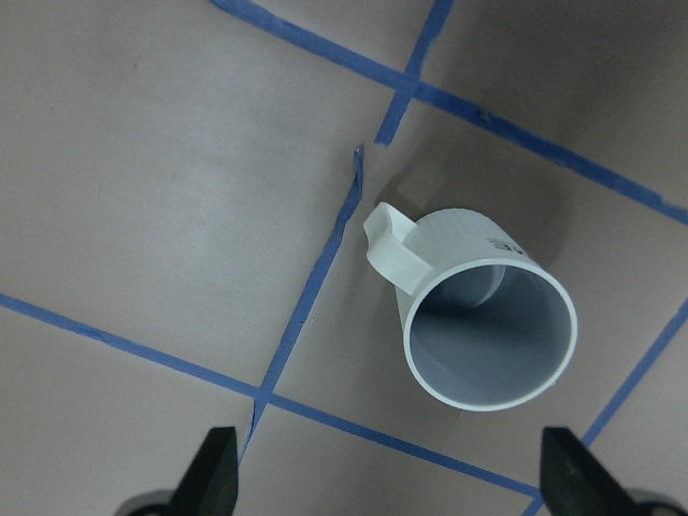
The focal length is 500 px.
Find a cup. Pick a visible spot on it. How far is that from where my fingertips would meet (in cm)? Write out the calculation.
Where the fingertips would meet: pixel (385, 438), depth ~ 16.0 cm
Cup: pixel (490, 323), depth ~ 31.5 cm
Ahead = object depth - fingertip depth = 31.5 - 16.0 = 15.5 cm
Right of the fingertips ~ 7.8 cm
Down from the fingertips ~ -1.8 cm
Total distance = sqrt(ahead**2 + right**2 + down**2) = sqrt(15.5**2 + 7.8**2 + (-1.8)**2) = 17.4 cm
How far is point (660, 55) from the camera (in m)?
0.28
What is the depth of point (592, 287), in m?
0.34
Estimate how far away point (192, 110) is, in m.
0.29
